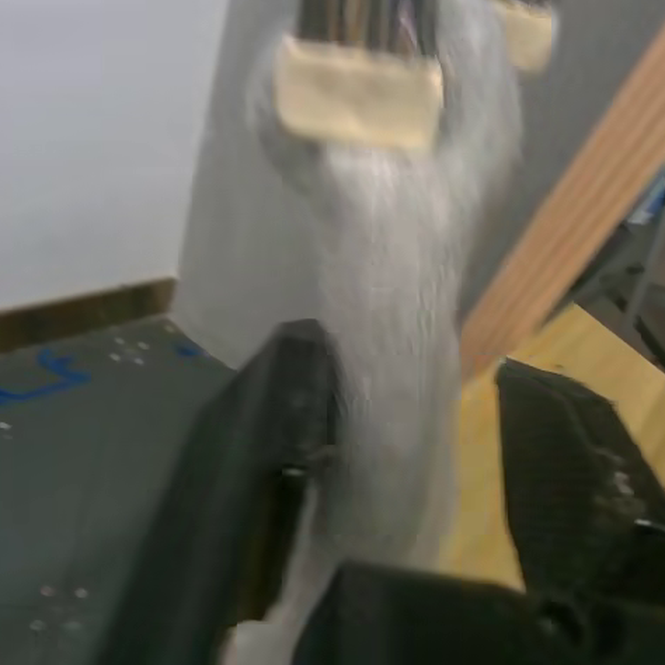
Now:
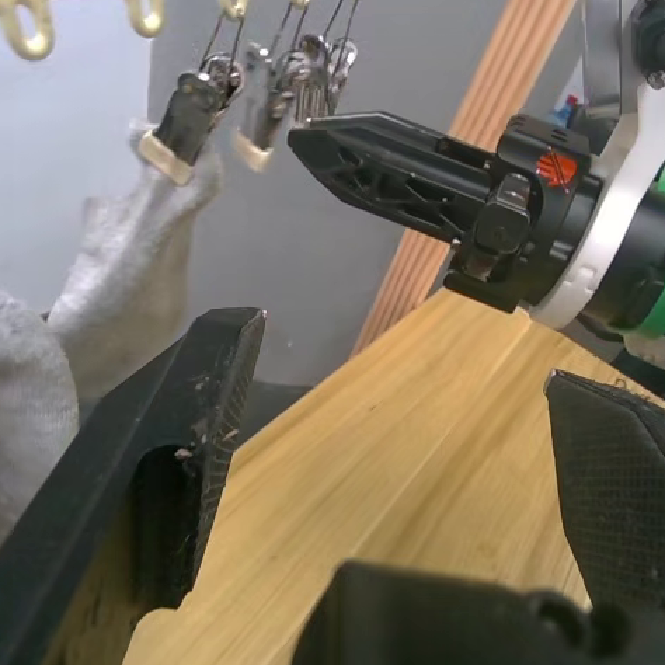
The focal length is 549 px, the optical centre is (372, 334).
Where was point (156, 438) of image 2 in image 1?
on the gripper
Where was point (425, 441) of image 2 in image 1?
hidden
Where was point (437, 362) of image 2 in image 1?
hidden
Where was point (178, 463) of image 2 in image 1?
on the gripper
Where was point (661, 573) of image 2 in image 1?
on the gripper
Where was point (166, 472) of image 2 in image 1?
on the gripper
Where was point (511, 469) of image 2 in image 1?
hidden
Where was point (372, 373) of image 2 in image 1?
hidden
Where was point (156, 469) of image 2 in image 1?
on the gripper
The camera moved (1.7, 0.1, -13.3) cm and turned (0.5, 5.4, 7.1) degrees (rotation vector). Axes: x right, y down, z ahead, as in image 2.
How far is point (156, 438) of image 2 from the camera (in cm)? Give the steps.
Same point in image 1: it moves with the camera, so can't triangulate
Depth ~ 6.2 cm
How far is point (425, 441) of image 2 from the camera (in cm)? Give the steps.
Same point in image 1: hidden, so can't triangulate
Depth ~ 43.5 cm
